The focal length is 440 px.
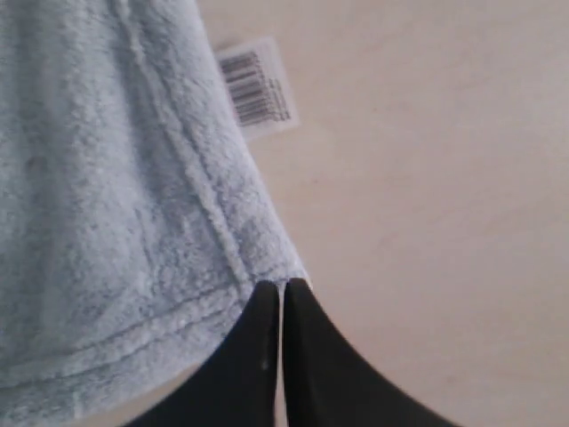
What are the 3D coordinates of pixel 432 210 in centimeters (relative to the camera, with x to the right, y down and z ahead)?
(5.7, 0.6, 16.8)

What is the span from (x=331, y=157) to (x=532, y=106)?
0.264 ft

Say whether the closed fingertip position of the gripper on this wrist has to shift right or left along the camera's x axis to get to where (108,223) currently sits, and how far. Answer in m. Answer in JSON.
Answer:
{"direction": "left", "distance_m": 0.056}

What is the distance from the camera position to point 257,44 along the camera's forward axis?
146 mm

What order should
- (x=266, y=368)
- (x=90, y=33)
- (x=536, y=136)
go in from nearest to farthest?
(x=266, y=368) → (x=90, y=33) → (x=536, y=136)

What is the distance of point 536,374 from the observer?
18.9 cm

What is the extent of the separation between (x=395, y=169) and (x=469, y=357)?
0.09 metres

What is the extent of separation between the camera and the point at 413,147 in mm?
163

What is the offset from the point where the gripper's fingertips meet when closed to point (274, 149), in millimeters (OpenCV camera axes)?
(-3, -48, 33)

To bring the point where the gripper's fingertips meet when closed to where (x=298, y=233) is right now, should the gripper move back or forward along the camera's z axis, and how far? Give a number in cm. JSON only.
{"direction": "forward", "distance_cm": 4.0}

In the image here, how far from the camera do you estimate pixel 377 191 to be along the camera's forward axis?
163 mm

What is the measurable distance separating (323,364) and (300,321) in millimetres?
16

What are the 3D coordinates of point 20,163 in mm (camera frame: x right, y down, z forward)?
(-83, -10, 139)

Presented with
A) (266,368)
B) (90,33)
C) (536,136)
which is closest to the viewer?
(266,368)

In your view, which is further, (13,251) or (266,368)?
(13,251)

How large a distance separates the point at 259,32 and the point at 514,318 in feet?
0.50

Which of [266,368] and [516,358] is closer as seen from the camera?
[266,368]

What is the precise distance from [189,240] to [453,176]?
101 millimetres

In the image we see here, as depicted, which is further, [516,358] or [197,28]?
[516,358]

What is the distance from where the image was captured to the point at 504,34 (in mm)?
162

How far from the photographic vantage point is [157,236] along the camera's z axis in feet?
0.49

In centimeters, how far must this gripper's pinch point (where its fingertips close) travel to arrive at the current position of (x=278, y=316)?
2.4

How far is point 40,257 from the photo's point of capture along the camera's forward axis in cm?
14.2

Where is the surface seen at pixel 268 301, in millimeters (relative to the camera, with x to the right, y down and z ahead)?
(-3, 25, 102)

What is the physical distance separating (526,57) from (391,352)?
0.407 ft

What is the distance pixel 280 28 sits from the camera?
0.482 feet

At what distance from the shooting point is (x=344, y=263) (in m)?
0.17
